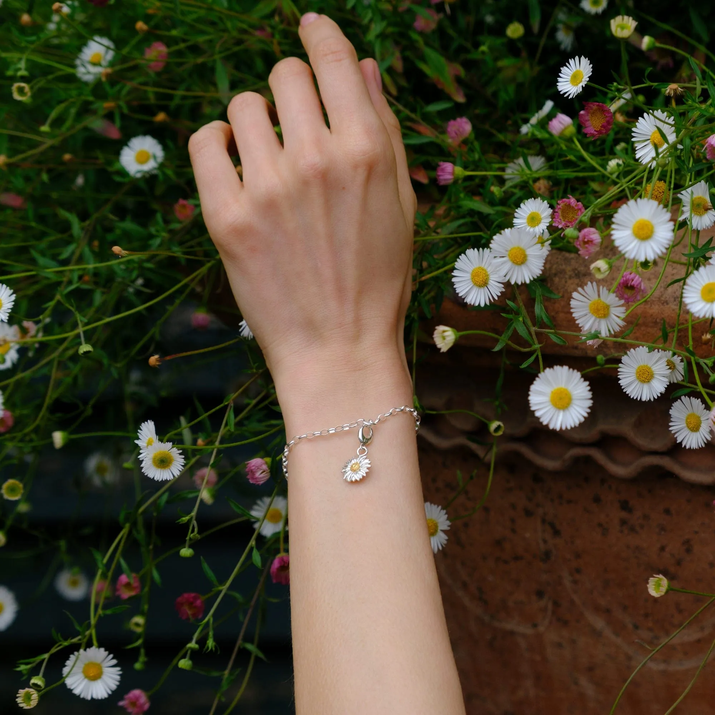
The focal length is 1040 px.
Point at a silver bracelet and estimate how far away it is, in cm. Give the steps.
Pixel: (364, 437)
Endpoints: (284, 466), (418, 419)
Size in the image = sqrt((418 - 284)^2 + (466 - 419)^2) = 142 px
Physical size: about 5.4 cm
Distance = focal length * physical size / size in the image = 1040 * 5.4 / 142 = 39.5 cm
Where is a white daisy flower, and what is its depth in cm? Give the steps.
Pixel: (560, 397)
Endpoints: (544, 370), (576, 424)
Size in the image = sqrt((576 - 544)^2 + (424 - 370)^2) = 63 px
Physical size: about 2.6 cm
Distance = focal length * physical size / size in the image = 1040 * 2.6 / 63 = 42.9 cm
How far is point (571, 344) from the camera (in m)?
0.439
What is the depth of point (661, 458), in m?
0.439
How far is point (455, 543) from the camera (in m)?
0.513
